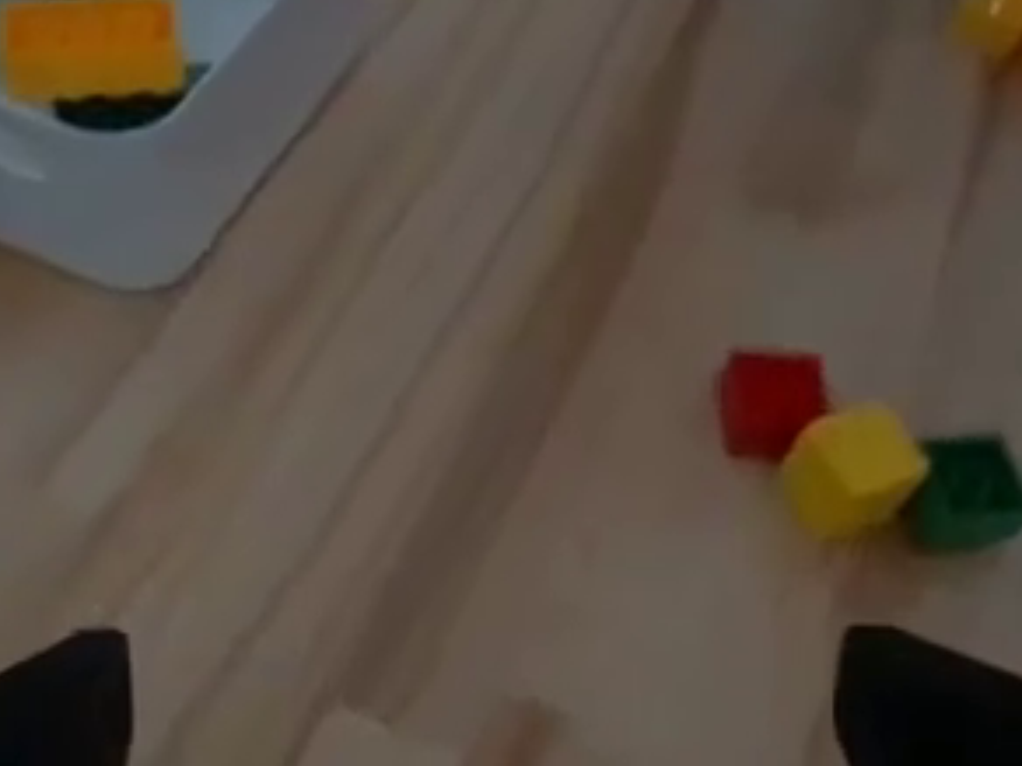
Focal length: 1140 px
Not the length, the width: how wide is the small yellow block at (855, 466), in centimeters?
4.3 centimeters.
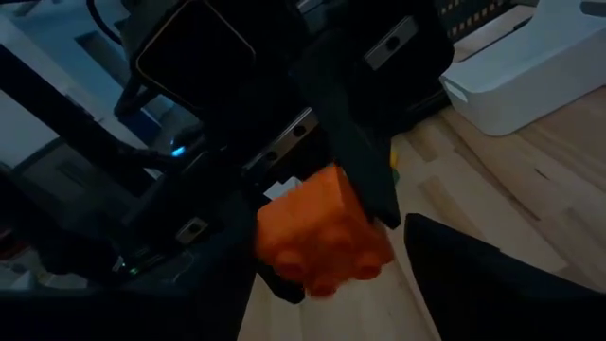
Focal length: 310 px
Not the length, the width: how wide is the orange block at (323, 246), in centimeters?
3.1 centimeters.
